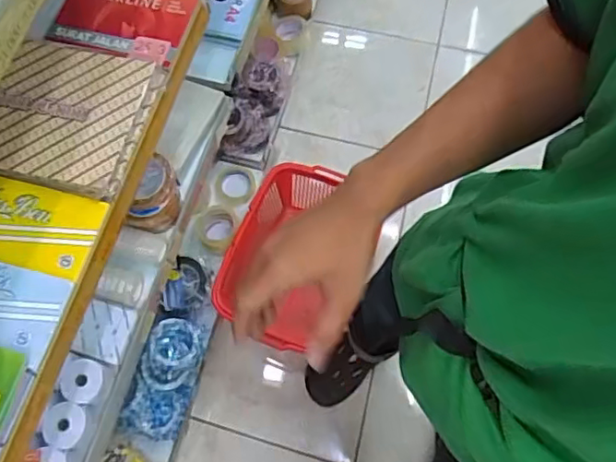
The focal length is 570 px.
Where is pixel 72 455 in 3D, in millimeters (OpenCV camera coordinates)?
(-351, 329, 867)

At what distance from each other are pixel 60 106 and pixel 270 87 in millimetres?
714

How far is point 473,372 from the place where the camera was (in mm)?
462

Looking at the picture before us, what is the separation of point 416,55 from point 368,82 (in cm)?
17.9

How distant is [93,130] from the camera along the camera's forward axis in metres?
0.724

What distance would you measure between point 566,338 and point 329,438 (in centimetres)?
109.2

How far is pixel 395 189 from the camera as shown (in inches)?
18.46

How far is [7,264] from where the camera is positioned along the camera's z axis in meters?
0.684

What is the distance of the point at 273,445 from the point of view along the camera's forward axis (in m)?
1.330

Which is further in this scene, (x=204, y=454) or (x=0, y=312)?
(x=204, y=454)

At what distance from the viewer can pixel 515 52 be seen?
0.452 meters

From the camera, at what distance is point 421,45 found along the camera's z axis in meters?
1.686

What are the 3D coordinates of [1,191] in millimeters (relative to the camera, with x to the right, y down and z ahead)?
(-405, -53, 724)

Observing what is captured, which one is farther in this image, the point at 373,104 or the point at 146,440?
the point at 373,104

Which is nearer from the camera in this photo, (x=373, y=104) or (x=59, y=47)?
(x=59, y=47)

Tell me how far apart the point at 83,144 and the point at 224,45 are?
0.526 m

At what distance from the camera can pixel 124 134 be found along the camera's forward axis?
724 mm

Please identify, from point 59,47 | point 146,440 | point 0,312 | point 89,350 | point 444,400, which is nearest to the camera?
point 444,400

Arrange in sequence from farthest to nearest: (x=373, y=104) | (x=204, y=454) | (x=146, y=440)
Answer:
(x=373, y=104) > (x=204, y=454) > (x=146, y=440)

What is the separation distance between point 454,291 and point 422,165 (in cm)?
10.8

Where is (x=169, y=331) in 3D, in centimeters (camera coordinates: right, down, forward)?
(-28.5, 20.1, 117.5)

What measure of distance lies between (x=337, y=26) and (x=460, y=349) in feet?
4.606

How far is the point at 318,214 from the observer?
0.480 meters
